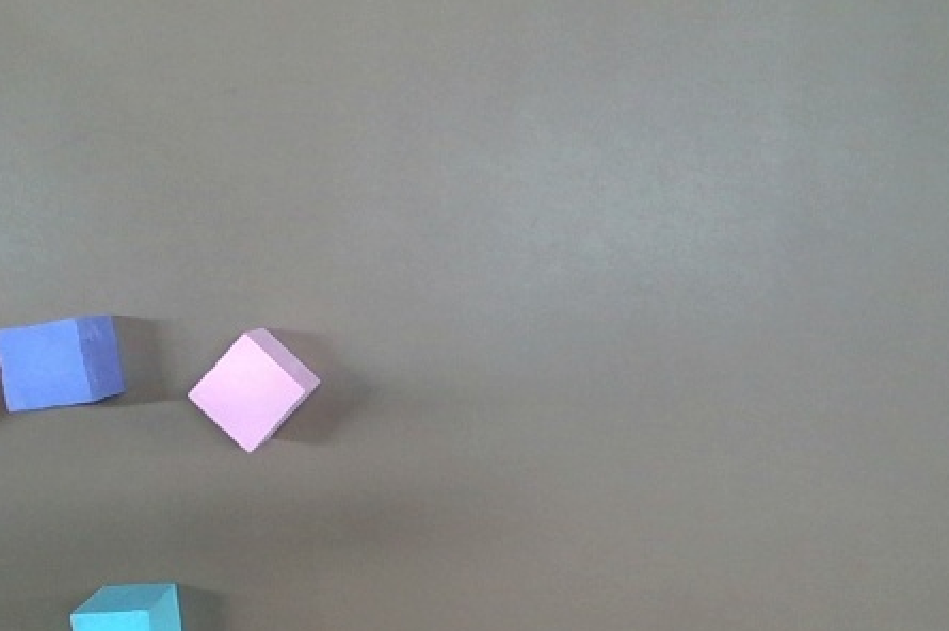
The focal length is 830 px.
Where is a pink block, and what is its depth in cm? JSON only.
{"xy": [259, 382], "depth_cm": 57.0}
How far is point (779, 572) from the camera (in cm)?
64.5
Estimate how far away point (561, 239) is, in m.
0.612
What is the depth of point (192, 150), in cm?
60.8
